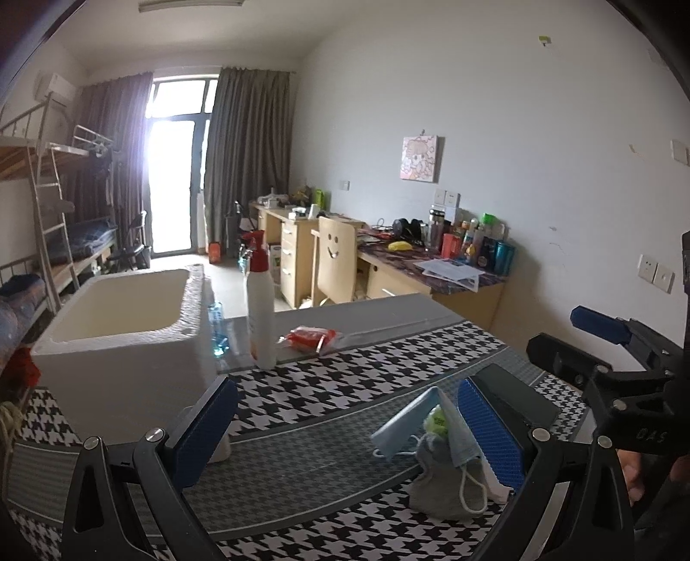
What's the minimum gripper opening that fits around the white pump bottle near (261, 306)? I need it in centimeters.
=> About 3.8 cm, judging by the image.
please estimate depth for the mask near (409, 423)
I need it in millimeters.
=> Close to 249 mm.
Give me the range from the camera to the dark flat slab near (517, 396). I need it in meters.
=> The depth is 0.336 m.
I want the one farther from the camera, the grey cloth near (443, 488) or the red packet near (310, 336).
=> That's the red packet.
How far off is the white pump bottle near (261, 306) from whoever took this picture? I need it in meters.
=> 0.334 m from the camera.
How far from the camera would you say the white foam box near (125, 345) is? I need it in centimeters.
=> The depth is 13.5 cm.
